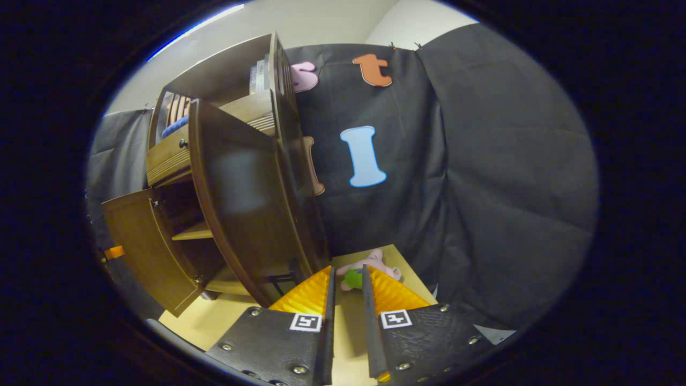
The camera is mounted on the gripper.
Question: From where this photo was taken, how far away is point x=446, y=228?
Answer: around 33.3 inches

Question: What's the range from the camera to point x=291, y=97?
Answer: around 20.5 inches

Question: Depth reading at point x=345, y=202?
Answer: around 29.0 inches

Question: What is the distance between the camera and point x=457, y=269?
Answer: around 30.6 inches

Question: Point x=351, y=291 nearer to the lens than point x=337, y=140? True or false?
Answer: true

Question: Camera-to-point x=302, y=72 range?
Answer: around 24.2 inches

